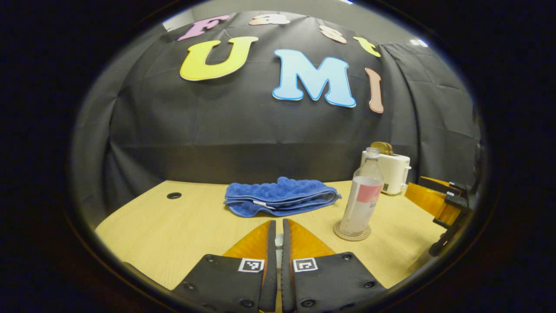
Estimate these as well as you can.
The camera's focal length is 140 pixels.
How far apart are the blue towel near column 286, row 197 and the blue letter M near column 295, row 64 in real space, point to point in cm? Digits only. 61.0
